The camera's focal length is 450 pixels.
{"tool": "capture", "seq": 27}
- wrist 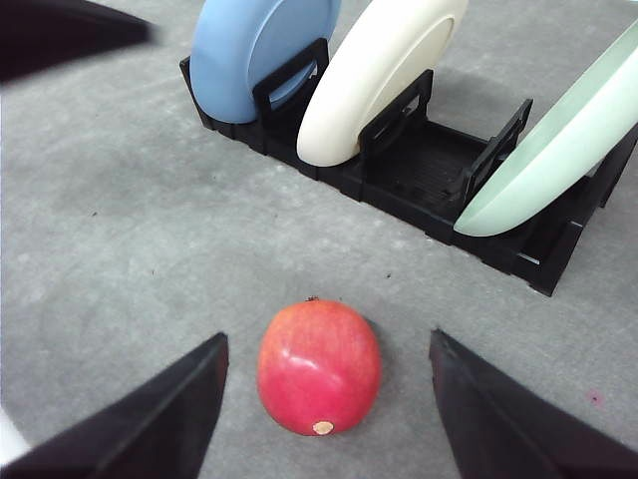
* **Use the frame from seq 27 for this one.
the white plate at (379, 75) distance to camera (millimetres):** 305
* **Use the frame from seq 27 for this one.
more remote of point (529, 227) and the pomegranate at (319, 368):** point (529, 227)
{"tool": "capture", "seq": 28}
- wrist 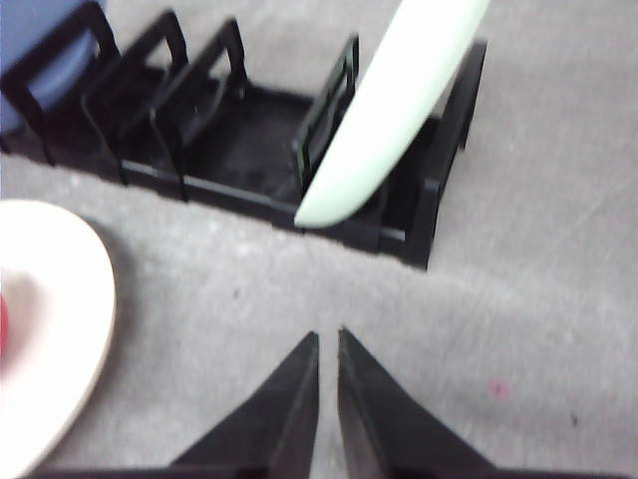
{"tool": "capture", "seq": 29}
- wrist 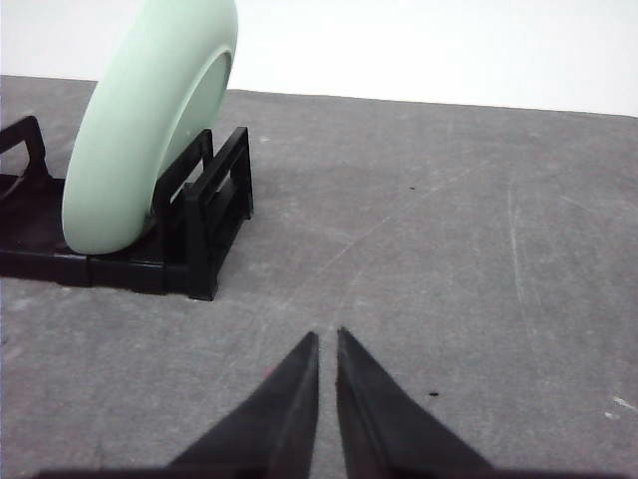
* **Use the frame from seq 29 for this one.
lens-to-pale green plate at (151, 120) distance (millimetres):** 221
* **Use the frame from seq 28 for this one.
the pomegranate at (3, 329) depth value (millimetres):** 264
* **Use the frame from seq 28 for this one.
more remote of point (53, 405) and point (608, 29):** point (608, 29)
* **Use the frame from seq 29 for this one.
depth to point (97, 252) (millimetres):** 272
